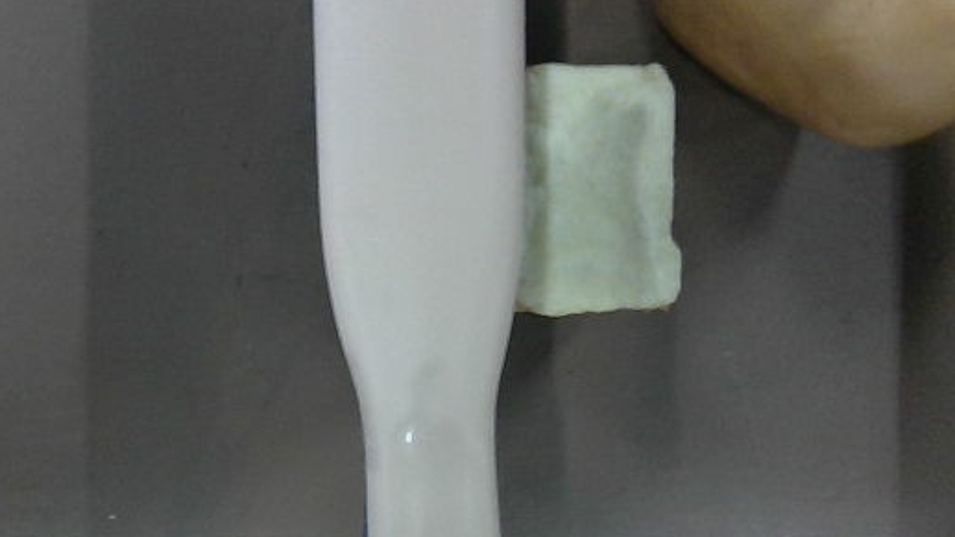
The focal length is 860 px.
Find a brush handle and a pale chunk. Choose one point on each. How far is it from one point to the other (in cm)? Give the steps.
Brush handle: at (420, 6), depth ≈ 14.7 cm
Pale chunk: at (599, 250), depth ≈ 18.2 cm
Gap in the image plane ≈ 5.5 cm
Depth gap = 18.2 − 14.7 = 3.5 cm
Total distance = √(gap in the image plane² + depth gap²) = √(5.5² + 3.5²) = 6.5 cm
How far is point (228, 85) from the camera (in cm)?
20.3
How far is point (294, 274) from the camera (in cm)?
20.6
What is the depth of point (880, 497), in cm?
23.1
